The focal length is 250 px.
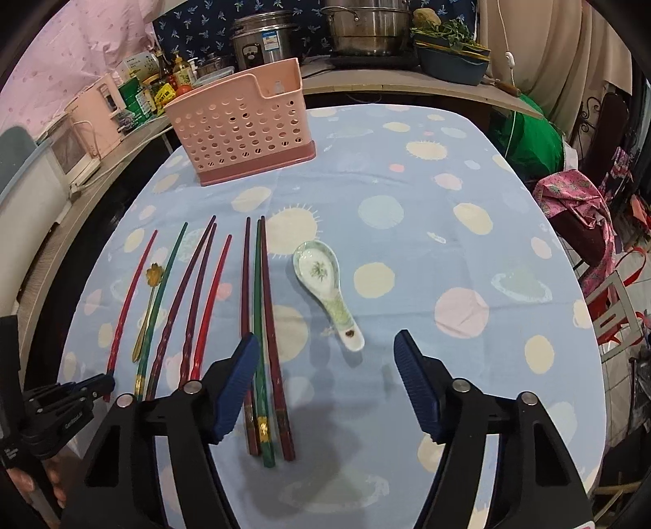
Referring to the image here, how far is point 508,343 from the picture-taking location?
0.524 feet

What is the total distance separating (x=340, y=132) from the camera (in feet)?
1.22

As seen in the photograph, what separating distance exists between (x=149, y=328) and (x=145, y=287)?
2.60 inches

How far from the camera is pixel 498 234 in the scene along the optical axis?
219 millimetres

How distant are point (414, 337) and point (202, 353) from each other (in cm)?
17.6

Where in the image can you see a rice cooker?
[265, 41]

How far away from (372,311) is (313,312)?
4.7cm

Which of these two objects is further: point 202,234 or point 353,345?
point 202,234

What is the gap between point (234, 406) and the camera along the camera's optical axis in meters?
0.08

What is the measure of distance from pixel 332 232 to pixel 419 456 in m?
0.21

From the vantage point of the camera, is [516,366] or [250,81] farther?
[250,81]

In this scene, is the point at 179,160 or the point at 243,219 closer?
the point at 243,219

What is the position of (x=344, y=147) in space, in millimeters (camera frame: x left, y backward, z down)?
(-25, -337, -184)

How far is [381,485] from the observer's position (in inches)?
4.80

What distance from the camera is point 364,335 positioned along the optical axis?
185 mm

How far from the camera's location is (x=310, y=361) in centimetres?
18.0

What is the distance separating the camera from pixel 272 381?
0.565 ft

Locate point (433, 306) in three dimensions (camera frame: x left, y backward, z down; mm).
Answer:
(-85, -188, 27)

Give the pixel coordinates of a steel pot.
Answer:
(366, 24)
